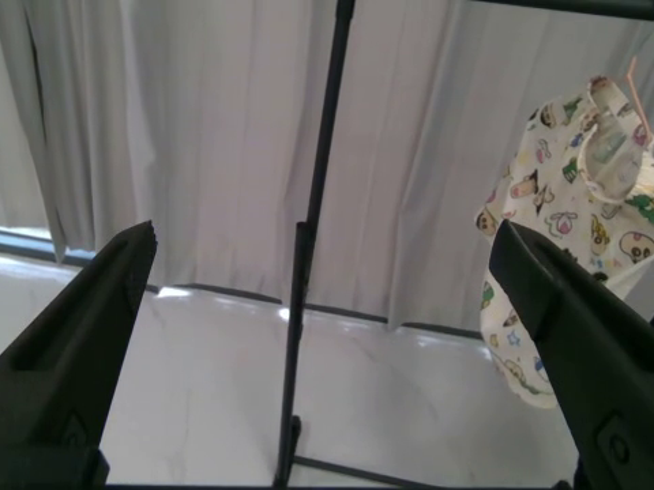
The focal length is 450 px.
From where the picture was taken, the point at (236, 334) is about 5 ft away.
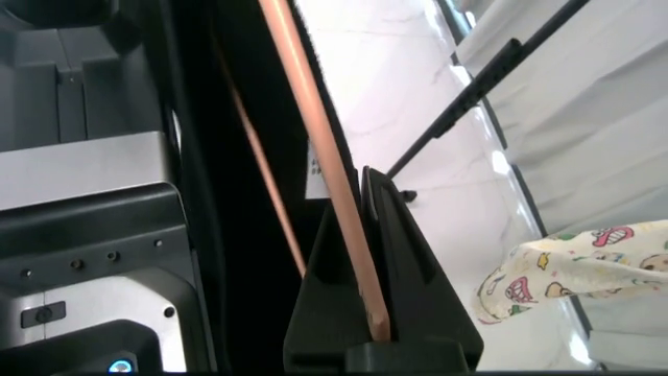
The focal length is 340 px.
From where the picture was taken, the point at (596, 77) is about 4 ft away.
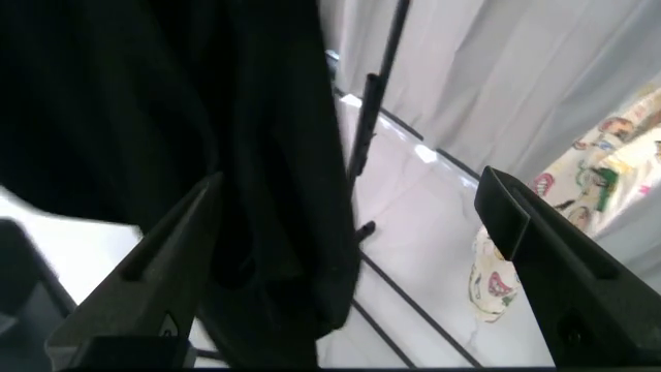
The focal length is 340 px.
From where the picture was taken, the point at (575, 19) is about 3 ft away.
